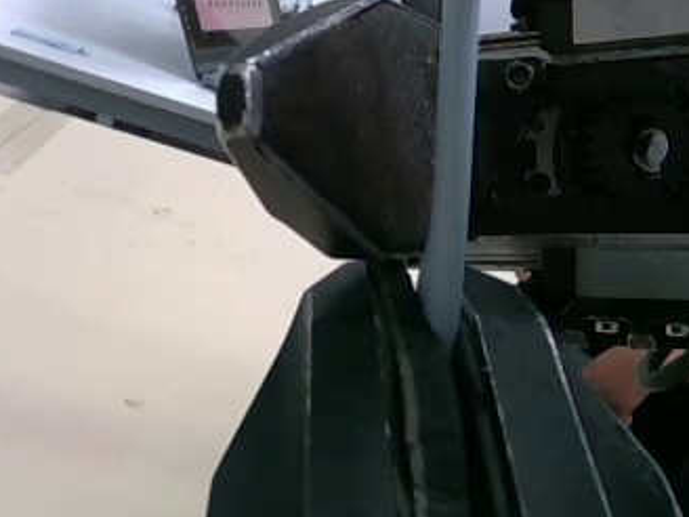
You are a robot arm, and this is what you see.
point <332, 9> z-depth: 3.9 inches.
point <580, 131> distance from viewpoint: 5.0 inches.
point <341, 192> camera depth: 3.3 inches.
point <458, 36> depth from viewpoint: 2.6 inches.
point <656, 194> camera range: 4.9 inches.
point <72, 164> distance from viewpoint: 22.8 inches.
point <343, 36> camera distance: 3.6 inches.
